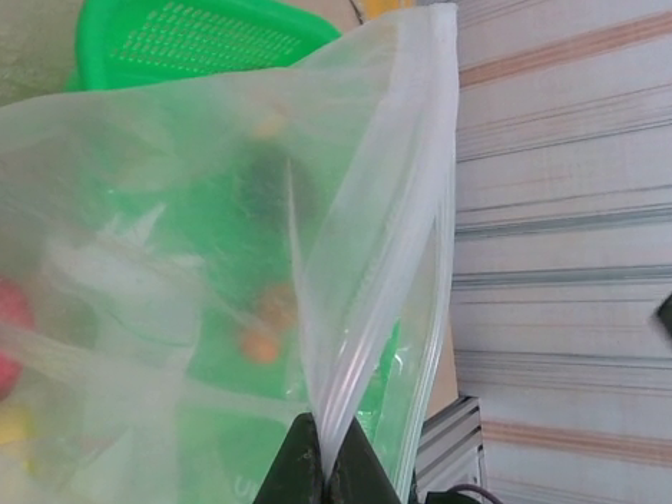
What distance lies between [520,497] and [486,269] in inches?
13.29

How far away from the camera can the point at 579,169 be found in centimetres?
74.1

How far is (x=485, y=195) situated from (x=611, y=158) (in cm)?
17.1

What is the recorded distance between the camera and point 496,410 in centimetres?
83.6

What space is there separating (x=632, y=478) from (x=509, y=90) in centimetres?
54.1

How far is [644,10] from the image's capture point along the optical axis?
0.68m

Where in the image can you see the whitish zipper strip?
(416, 234)

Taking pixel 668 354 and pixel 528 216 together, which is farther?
pixel 528 216

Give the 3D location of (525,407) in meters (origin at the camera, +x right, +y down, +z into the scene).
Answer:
(0.271, 0.223, 0.811)

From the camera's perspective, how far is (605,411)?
0.75m

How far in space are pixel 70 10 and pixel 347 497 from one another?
0.41m

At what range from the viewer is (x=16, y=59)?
342 mm

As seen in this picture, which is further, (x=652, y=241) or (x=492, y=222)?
(x=492, y=222)

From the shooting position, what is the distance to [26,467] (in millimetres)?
300

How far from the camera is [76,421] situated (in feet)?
1.00

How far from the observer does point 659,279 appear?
69.9 cm

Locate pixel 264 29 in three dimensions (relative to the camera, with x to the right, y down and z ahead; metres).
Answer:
(-0.053, -0.165, 0.408)

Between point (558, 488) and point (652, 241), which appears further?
point (558, 488)
